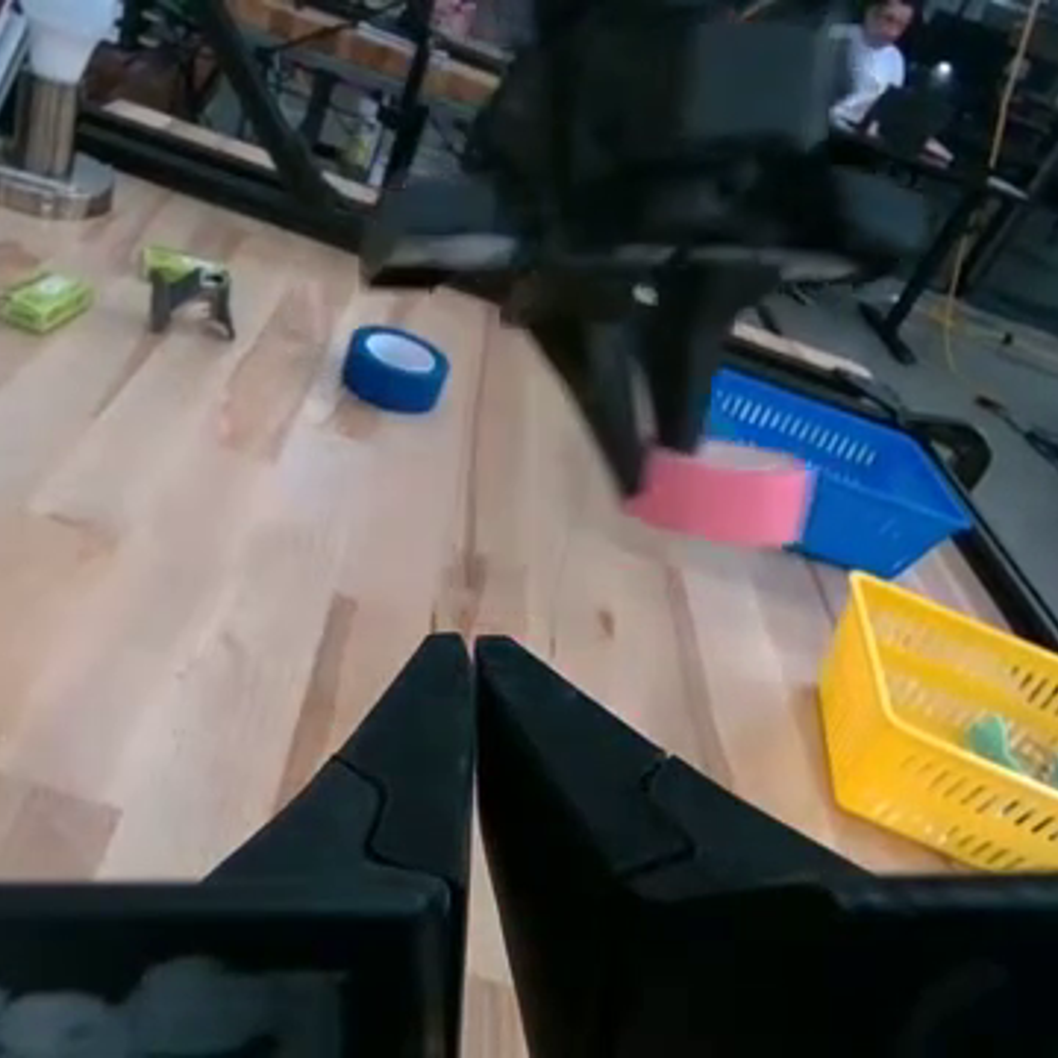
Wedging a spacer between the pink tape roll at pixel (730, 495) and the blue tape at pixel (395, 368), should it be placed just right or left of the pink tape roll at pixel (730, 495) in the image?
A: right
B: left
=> B
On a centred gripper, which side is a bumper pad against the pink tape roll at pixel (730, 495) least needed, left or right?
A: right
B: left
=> B
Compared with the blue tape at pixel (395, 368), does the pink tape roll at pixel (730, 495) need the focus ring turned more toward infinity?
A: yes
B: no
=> B
